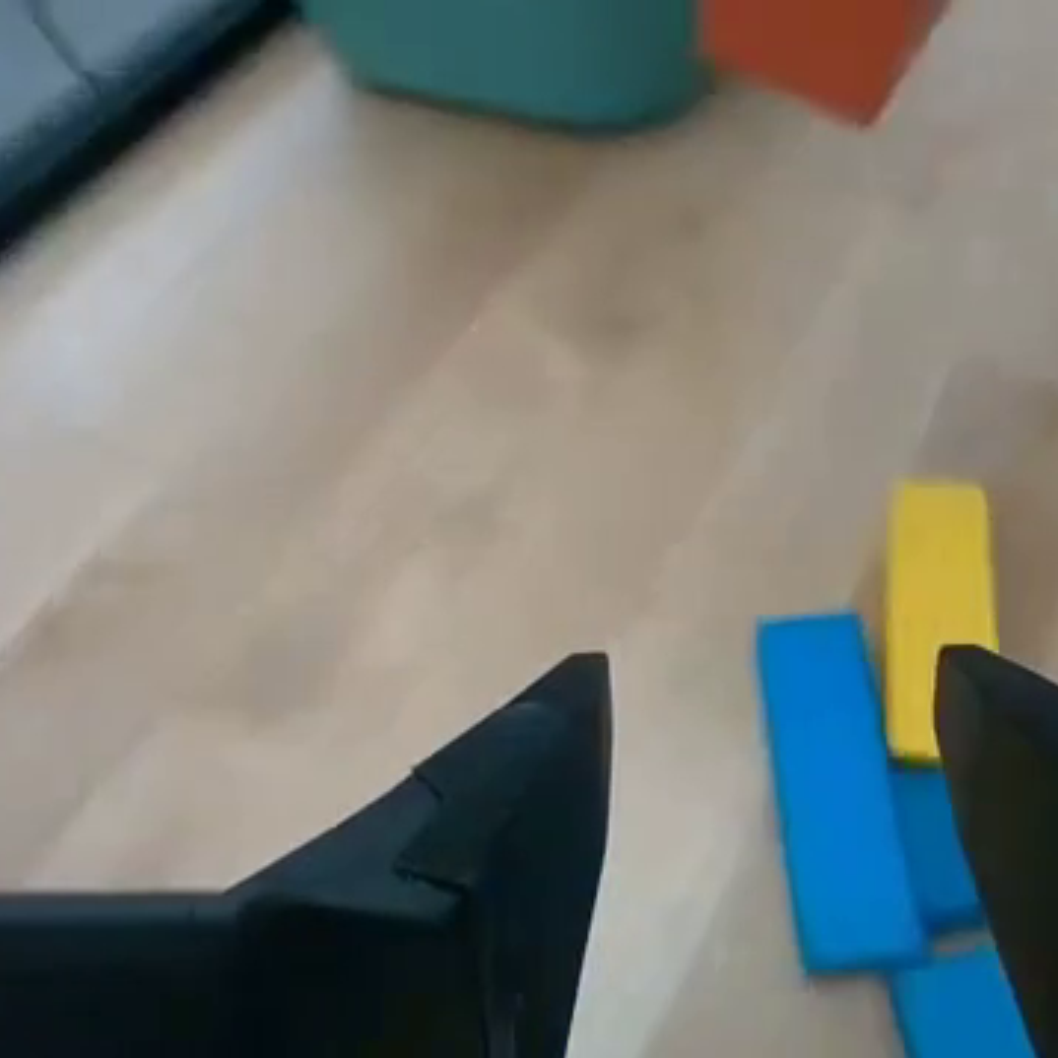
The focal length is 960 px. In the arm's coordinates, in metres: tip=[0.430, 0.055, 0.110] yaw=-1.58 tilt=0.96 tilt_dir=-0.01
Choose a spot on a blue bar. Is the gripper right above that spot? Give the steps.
Blue bar: at (831, 784)
Going straight down, the gripper lands at: (723, 937)
Gap right in the picture ≈ 0.023 m
Gap up in the picture ≈ 0.027 m
Picture right, in the arm's axes = (cos(yaw), sin(yaw)) = (cos(-1.58), sin(-1.58)) = (-0.009, -1.000)
Picture up, in the arm's axes = (-sin(yaw), cos(yaw)) = (1.000, -0.009)
Move = gap right × picture right + gap up × picture up = 0.023 × (-0.009, -1.000) + 0.027 × (1.000, -0.009) = (0.027, -0.023) m
Goal = tip + move = (0.430, 0.055) + (0.027, -0.023) = (0.457, 0.032) m
Length of the move = √(0.027² + (-0.023)²) = 0.035 m
Lined up (within 0.02 m)? 0.035 ≥ 0.02, so no
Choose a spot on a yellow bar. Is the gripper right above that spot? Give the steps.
Yellow bar: at (941, 607)
Going straight down, the gripper lands at: (723, 937)
Gap right in the picture ≈ 0.051 m
Gap up in the picture ≈ 0.069 m
Picture right, in the arm's axes = (cos(yaw), sin(yaw)) = (cos(-1.58), sin(-1.58)) = (-0.009, -1.000)
Picture up, in the arm's axes = (-sin(yaw), cos(yaw)) = (1.000, -0.009)
Move = gap right × picture right + gap up × picture up = 0.051 × (-0.009, -1.000) + 0.069 × (1.000, -0.009) = (0.069, -0.052) m
Goal = tip + move = (0.430, 0.055) + (0.069, -0.052) = (0.499, 0.003) m
Length of the move = √(0.069² + (-0.052)²) = 0.086 m
Lined up (within 0.02 m)? 0.086 ≥ 0.02, so no
